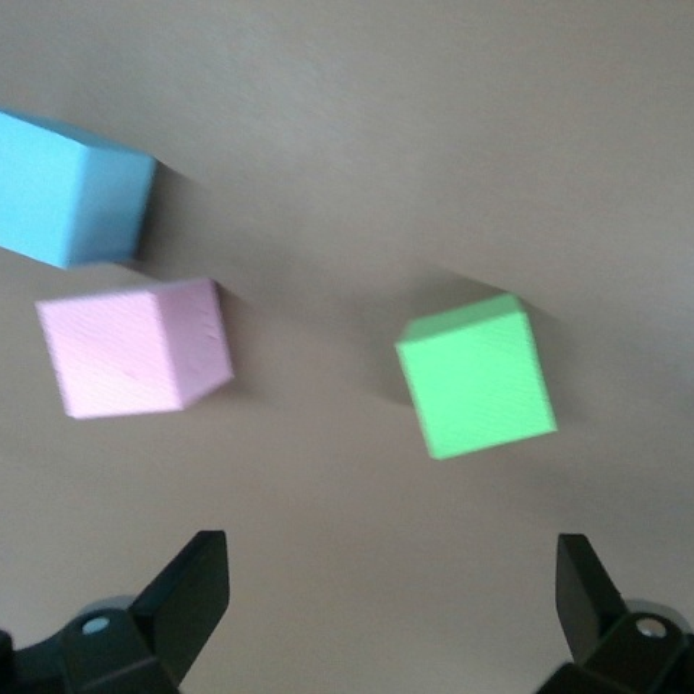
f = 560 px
If the pink block at pixel (135,349) and the green block at pixel (476,373) traded places, would the pink block at pixel (135,349) then be on the right or left of the green block at pixel (476,373) in the photo?
a: right
b: left
a
To crop this photo so the green block at pixel (476,373) stays in but the light blue block at pixel (51,182) is cut off, which side should I trim from, right or left?
a: left
b: right
a
